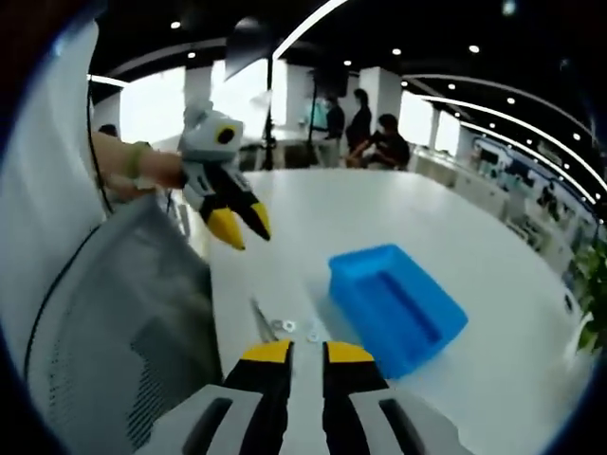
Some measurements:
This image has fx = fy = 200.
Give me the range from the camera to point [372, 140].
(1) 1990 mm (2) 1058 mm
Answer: 1
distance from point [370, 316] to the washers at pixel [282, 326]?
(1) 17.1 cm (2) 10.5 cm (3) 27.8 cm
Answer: 2
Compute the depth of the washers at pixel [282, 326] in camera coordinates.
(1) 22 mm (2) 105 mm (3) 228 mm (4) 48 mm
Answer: 3
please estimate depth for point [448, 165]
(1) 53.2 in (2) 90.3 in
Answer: 2
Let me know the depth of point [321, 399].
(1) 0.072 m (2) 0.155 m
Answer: 2
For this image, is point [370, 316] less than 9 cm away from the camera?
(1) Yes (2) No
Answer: 2
